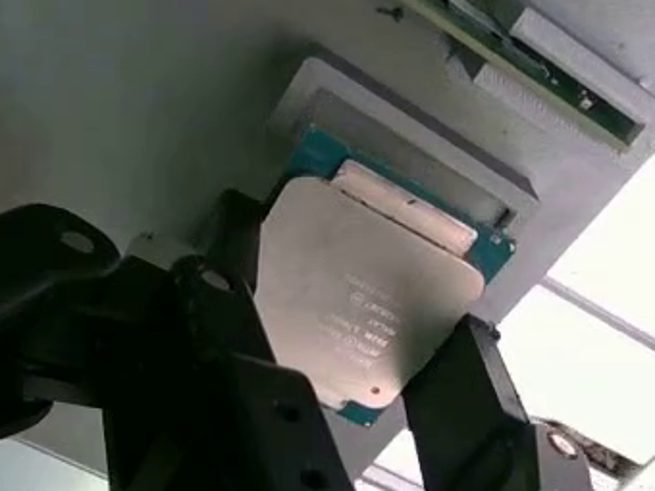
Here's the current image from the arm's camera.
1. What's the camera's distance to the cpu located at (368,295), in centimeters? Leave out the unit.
15
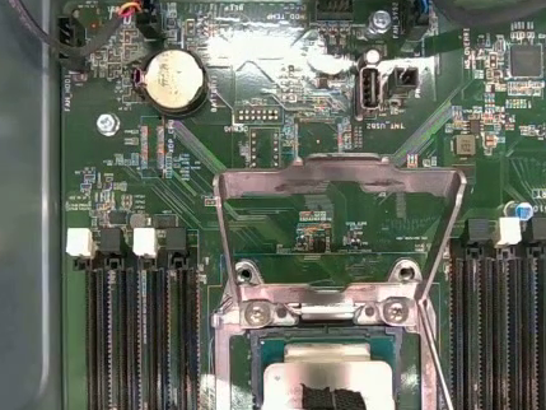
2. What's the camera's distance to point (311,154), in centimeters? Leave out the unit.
18
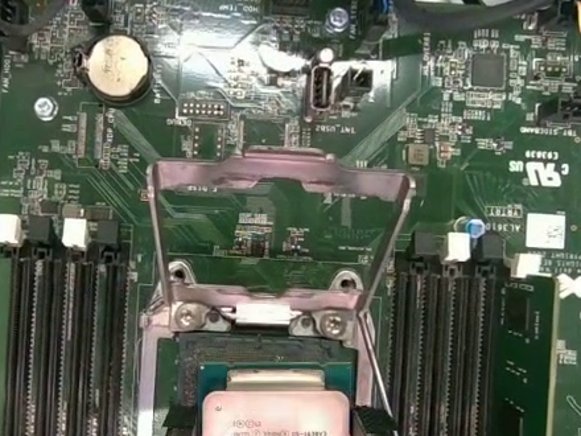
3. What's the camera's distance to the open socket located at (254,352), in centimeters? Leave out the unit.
16
